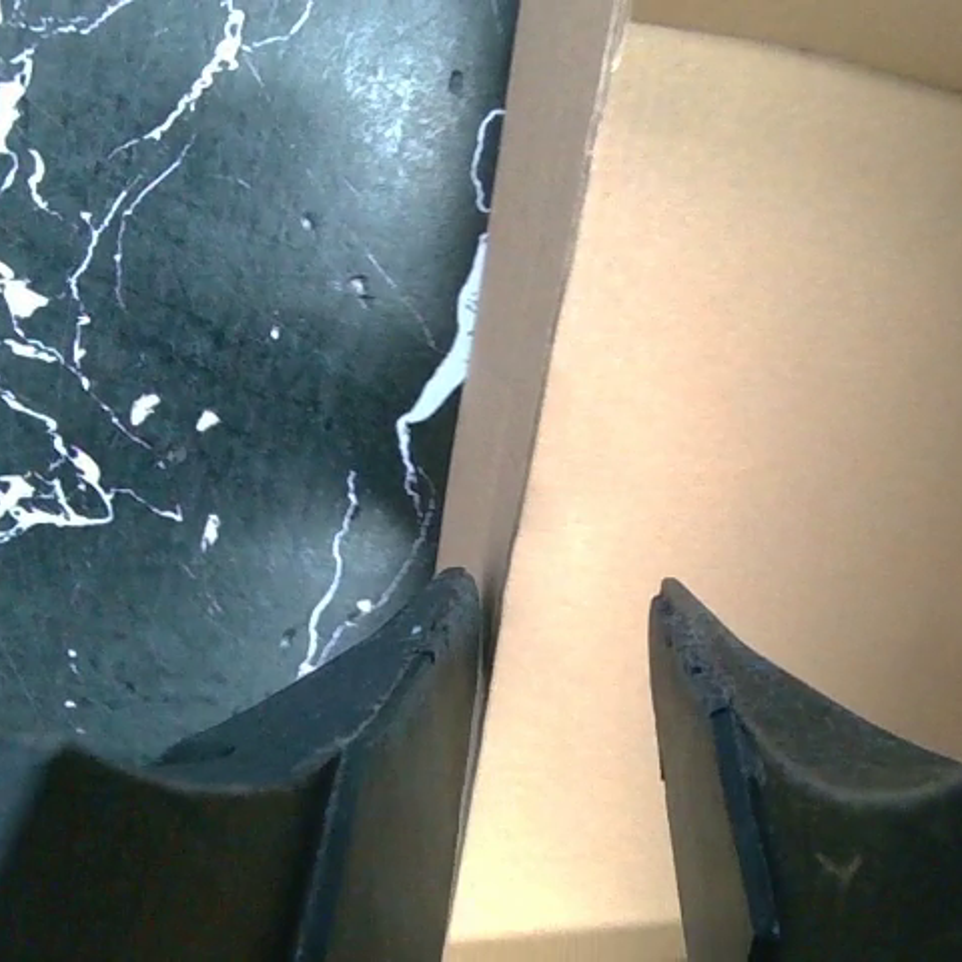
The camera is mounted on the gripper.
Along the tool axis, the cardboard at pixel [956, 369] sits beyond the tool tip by 8.0 cm.
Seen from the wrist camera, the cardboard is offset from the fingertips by 9.9 cm right.
